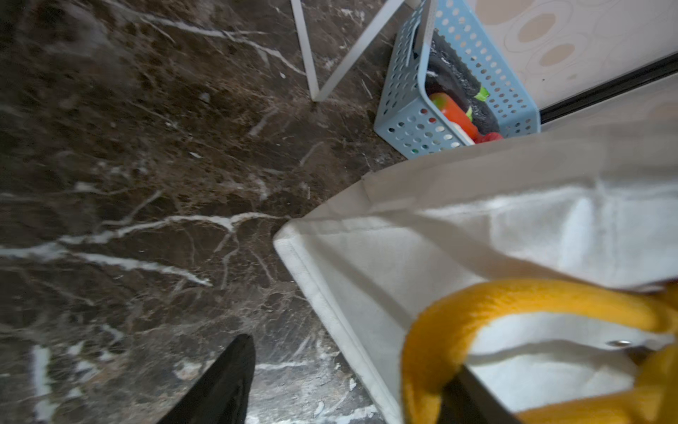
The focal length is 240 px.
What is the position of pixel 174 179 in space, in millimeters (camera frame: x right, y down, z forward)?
(-126, -24, 184)

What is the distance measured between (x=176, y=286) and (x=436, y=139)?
291 mm

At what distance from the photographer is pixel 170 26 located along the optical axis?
0.20 meters

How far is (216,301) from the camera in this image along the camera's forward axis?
18.7 centimetres

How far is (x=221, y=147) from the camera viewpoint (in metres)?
0.21

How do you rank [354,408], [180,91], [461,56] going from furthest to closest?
[461,56]
[354,408]
[180,91]

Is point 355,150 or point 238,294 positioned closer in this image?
point 238,294

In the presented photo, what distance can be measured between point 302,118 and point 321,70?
0.07m

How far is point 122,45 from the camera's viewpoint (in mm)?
178

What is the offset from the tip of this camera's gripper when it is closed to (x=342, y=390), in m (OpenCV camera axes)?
(0.007, 0.113, 0.138)

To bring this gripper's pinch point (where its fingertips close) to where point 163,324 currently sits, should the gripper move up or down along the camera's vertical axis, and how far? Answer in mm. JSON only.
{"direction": "down", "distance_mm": 23}

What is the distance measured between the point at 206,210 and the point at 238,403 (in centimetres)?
14.7

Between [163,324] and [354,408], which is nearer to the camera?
[163,324]

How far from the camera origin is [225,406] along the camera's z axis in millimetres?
72

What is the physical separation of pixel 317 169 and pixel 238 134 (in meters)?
0.08

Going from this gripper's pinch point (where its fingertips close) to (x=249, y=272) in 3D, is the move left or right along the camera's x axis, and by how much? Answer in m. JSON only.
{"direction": "left", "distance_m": 0.073}

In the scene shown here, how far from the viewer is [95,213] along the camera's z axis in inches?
6.17

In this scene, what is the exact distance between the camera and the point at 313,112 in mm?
265

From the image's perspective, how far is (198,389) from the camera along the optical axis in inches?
2.65

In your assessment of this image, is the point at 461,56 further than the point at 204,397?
Yes

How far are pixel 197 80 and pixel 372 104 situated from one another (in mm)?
205

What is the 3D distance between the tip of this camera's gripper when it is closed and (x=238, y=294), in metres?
0.13

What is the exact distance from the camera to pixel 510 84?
40.2 centimetres

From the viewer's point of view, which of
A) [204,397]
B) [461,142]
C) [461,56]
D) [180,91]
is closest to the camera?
[204,397]

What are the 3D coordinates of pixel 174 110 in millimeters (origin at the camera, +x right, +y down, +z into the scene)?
(-131, -77, 191)

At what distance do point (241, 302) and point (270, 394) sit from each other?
7.6 cm

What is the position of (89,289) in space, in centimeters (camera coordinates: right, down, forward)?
(-15.7, 4.6, 15.0)
